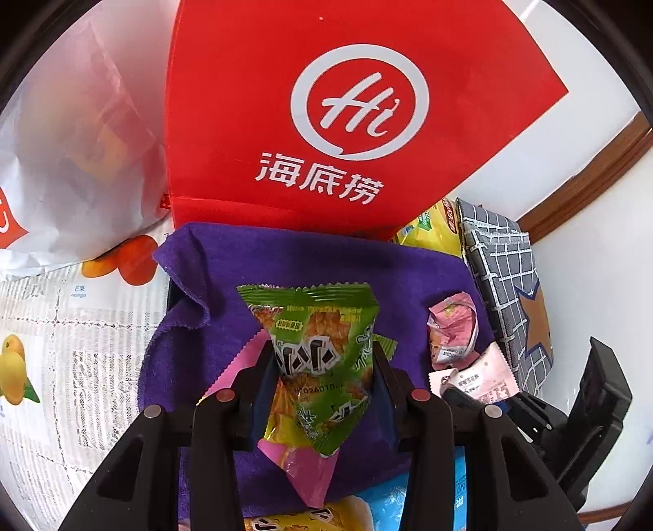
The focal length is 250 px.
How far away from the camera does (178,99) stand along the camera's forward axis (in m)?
0.09

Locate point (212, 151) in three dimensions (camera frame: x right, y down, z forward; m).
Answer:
(-0.070, -0.084, 0.132)

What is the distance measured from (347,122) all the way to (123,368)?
22.8 centimetres

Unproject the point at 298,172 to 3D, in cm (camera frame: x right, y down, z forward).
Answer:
(-1.7, -7.8, 16.3)

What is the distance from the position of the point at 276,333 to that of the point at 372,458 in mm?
145

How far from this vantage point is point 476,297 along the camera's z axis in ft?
0.90

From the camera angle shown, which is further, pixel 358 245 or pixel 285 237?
pixel 358 245

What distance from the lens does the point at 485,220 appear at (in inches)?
13.33

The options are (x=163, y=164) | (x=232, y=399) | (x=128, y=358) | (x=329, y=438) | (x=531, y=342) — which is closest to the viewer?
(x=232, y=399)

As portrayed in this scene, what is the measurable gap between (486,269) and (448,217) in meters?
0.09

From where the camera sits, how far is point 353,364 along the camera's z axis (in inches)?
3.78

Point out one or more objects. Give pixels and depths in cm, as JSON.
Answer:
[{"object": "purple cloth", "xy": [294, 270], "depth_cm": 22.1}, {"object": "green snack packet", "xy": [314, 327], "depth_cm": 9.8}]

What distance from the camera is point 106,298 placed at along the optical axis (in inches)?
5.82

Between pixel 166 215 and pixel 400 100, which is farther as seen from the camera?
pixel 166 215

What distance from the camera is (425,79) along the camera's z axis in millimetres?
97

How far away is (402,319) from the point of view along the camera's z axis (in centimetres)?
25.1

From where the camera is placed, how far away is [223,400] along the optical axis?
74 millimetres

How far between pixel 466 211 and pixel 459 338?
0.20 metres
